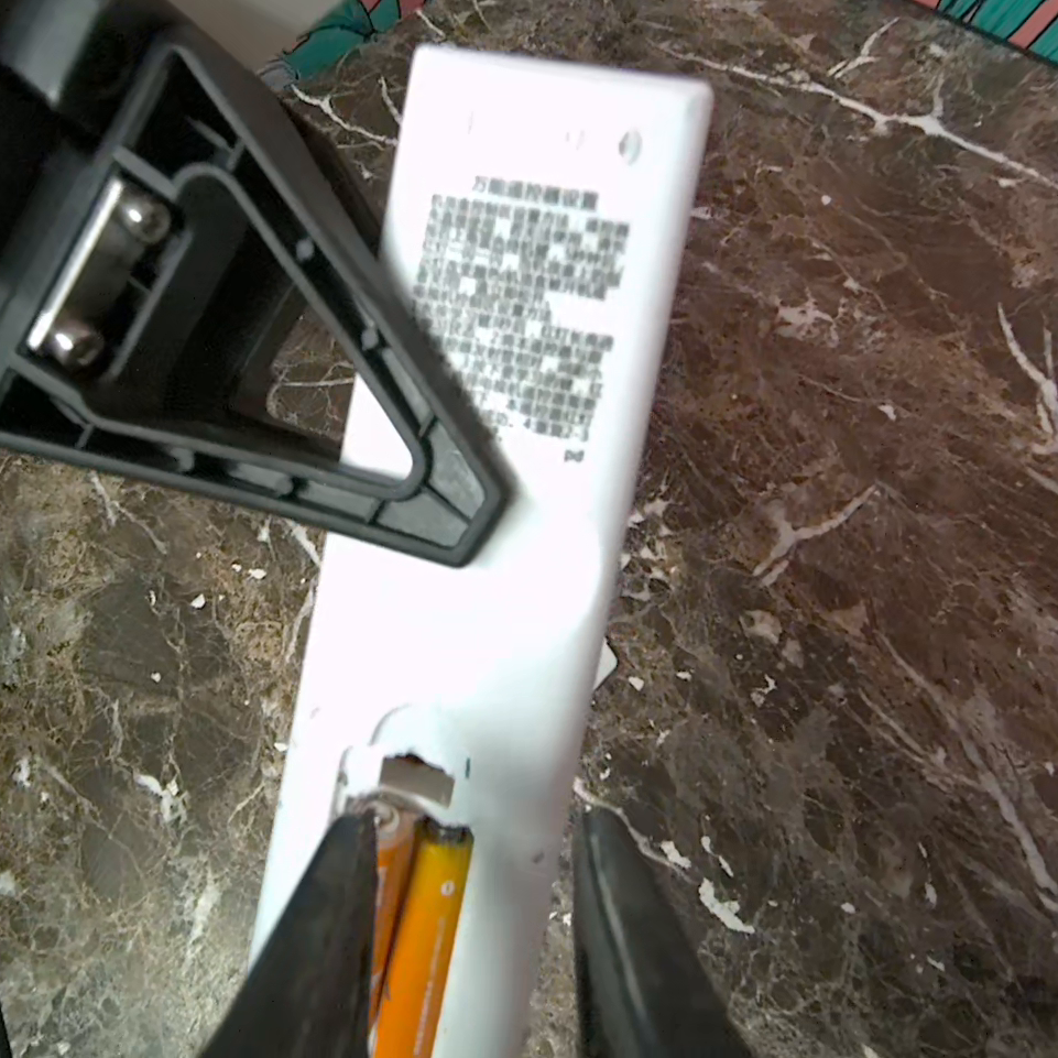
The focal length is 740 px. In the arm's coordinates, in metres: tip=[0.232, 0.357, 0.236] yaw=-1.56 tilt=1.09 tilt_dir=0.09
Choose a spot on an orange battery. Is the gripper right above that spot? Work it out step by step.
Orange battery: at (422, 946)
Where the gripper would land: (486, 876)
Offset right in the image ~ -0.010 m
Offset up in the image ~ -0.008 m
Image right, in the arm's axes = (cos(yaw), sin(yaw)) = (cos(-1.56), sin(-1.56)) = (0.011, -1.000)
Image up, in the arm's axes = (-sin(yaw), cos(yaw)) = (1.000, 0.011)
Move = offset right * image right + offset up * image up = -0.010 * (0.011, -1.000) + (-0.008) * (1.000, 0.011) = (-0.008, 0.010) m
Goal = tip + move = (0.232, 0.357) + (-0.008, 0.010) = (0.224, 0.367) m
Distance to move = sqrt((-0.008)**2 + 0.010**2) = 0.013 m
Lined up (within 0.02 m)? 0.013 < 0.02, so yes
